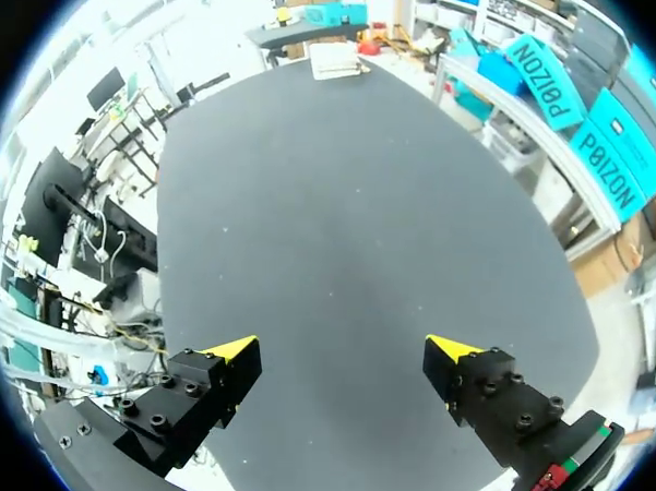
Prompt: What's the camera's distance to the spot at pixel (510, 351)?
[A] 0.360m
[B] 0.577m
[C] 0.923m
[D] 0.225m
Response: D

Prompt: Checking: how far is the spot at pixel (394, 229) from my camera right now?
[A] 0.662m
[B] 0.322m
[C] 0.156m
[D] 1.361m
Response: B

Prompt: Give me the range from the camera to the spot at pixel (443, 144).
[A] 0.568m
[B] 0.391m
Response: B

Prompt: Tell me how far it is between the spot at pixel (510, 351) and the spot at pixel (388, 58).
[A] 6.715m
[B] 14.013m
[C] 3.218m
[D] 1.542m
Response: C

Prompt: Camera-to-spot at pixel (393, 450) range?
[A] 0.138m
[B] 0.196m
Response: B

